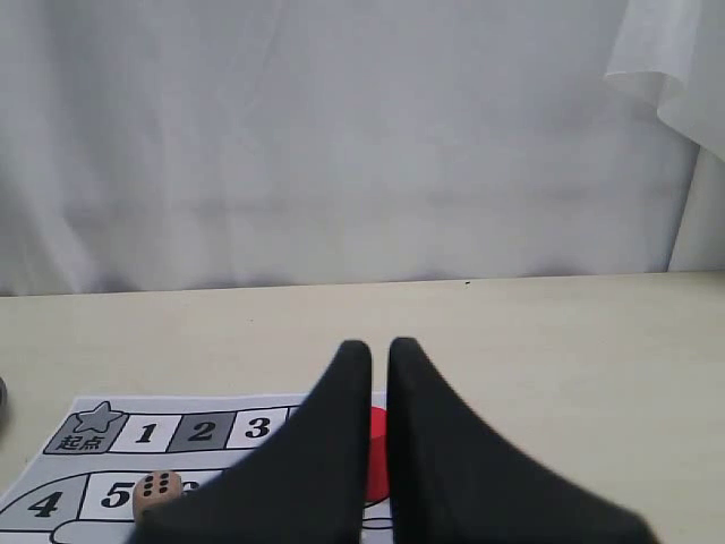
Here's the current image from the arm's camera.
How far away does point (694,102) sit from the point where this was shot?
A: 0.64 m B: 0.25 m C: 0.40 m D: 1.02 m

A

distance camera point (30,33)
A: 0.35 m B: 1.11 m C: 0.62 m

C

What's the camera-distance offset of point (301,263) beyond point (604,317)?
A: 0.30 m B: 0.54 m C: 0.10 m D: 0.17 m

C

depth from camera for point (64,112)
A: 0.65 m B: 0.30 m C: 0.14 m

A

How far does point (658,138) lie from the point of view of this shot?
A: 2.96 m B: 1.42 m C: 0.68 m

C

